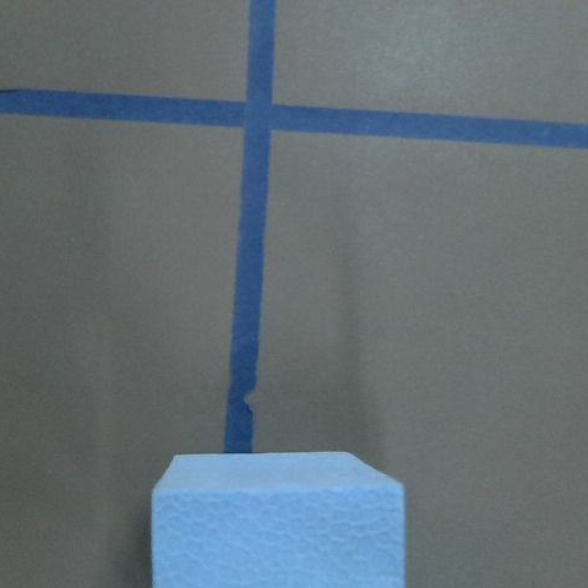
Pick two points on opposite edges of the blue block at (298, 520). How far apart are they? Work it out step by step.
Actual size ≈ 5.9 cm
Edges: (152, 520), (403, 520)
Apparent size = 403 - 152 = 251 px
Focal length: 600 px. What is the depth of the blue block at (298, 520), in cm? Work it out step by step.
Distance = focal length · actual size / apparent size = 600 · 5.9 / 251 = 14.1 cm
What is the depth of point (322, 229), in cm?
21.9
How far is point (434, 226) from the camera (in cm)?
22.2
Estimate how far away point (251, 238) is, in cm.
21.6
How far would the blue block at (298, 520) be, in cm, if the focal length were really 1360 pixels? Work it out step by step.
Distance = focal length · actual size / apparent size = 1360 · 5.9 / 251 = 32.0 cm
